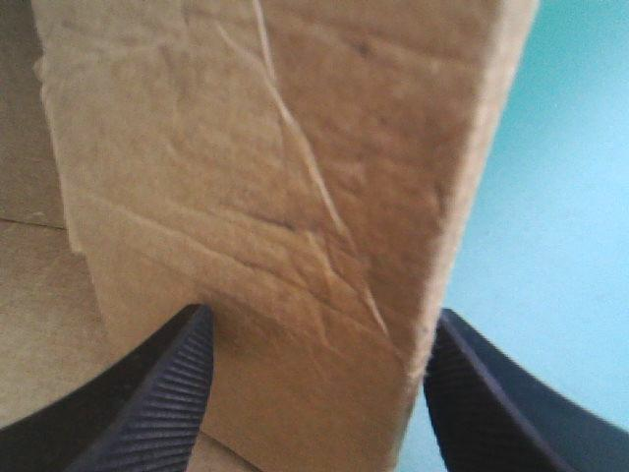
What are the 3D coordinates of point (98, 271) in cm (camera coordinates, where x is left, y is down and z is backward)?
(6.7, 1.8, -15.3)

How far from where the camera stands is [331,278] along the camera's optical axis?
9.9 centimetres

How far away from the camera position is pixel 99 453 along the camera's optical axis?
6.2cm

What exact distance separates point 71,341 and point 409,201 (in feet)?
0.594

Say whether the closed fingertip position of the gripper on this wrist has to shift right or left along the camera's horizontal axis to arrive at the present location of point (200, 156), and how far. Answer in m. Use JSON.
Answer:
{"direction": "left", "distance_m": 0.025}

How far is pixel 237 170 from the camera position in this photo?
0.099 metres

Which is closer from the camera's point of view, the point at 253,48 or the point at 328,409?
the point at 253,48

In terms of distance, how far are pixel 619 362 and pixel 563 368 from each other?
2.4cm

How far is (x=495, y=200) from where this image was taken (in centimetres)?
24.6

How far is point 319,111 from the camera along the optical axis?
83mm

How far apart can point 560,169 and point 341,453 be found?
0.197 m

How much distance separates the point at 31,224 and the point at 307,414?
0.597ft

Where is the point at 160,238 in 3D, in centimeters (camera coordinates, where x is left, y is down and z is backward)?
(3.9, 0.6, -12.4)

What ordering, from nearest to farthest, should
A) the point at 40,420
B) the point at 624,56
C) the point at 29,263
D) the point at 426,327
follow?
the point at 40,420, the point at 426,327, the point at 29,263, the point at 624,56

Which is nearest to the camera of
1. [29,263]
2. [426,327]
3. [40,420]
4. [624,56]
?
[40,420]

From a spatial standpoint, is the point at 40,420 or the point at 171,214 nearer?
the point at 40,420

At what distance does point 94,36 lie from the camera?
103mm

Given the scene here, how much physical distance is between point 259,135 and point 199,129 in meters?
0.015

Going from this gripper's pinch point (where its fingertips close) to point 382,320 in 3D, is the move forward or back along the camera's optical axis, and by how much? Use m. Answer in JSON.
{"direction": "back", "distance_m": 0.025}

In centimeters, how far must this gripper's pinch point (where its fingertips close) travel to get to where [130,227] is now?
5.8

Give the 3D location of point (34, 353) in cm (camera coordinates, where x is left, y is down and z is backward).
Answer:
(11.7, 5.9, -20.6)

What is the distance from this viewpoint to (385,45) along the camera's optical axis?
0.073 metres

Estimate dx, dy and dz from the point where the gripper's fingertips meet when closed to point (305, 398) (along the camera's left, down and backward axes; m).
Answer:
(0.003, 0.015, -0.002)

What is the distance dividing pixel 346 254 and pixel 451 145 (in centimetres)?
3.1

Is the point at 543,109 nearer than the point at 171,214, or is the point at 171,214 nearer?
the point at 171,214

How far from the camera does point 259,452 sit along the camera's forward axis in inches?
6.05

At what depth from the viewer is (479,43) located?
67mm
